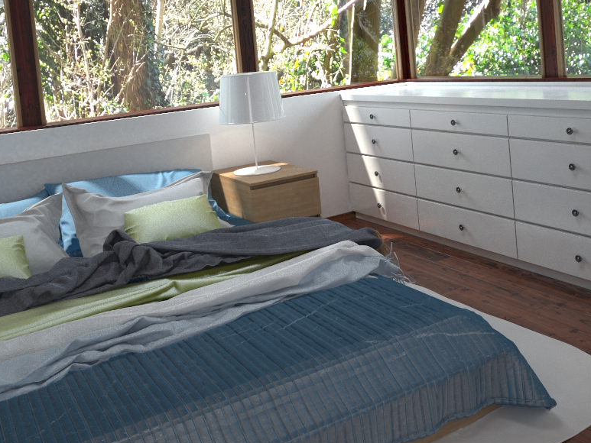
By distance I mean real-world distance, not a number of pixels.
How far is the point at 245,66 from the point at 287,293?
7.26 ft

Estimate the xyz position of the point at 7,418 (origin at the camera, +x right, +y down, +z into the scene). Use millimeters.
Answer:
(-767, 509, 1963)

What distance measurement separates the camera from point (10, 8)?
3.61m

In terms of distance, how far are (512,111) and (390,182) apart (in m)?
1.17

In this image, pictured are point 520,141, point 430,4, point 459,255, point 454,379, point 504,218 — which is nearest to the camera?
point 454,379

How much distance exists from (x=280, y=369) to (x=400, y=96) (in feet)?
7.72

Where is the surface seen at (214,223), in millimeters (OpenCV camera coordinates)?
(-398, 4, 3377)

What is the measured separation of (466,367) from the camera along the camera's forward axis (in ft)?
7.06

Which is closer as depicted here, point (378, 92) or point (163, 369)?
point (163, 369)

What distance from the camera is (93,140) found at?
3.84 meters

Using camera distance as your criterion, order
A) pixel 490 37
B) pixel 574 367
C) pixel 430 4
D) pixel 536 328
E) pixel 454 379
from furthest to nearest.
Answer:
pixel 430 4, pixel 490 37, pixel 536 328, pixel 574 367, pixel 454 379

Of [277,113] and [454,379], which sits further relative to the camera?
[277,113]

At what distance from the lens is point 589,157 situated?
2911 mm

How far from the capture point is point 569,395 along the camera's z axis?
2.30 metres

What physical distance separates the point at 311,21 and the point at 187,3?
0.91 m

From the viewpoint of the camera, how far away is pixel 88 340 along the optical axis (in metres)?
2.21

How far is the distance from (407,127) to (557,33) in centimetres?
103

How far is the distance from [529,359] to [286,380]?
1028mm

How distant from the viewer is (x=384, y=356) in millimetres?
2125

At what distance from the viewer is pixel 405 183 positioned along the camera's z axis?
4.14 m

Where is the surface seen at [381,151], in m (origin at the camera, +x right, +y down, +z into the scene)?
(0.55, -0.44, 4.29)

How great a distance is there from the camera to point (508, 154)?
10.9 ft

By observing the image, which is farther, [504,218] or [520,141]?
[504,218]
